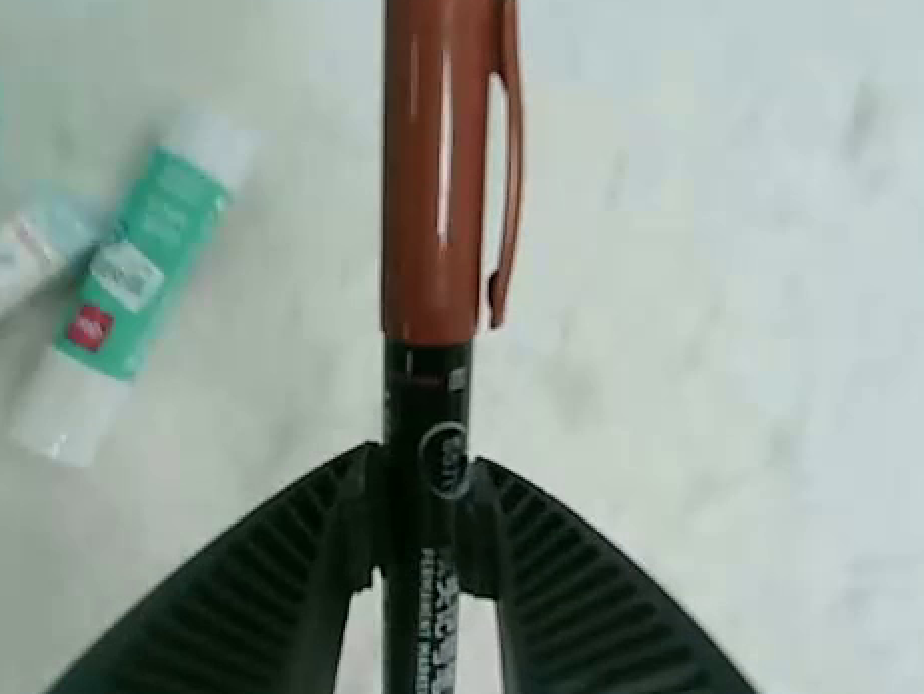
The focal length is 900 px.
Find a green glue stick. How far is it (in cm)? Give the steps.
Location: (141, 269)
Edge pixels: (41, 454), (223, 118)
Size in the image = sqrt((223 - 41)^2 + (454 - 118)^2) = 382 px
Physical size ≈ 8.5 cm
Distance from the camera = focal length * physical size / size in the image = 900 * 8.5 / 382 = 20.0 cm
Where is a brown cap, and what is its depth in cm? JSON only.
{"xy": [447, 27], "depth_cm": 10.3}
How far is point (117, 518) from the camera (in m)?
0.212
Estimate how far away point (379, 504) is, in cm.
12.8
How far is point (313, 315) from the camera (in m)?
0.217
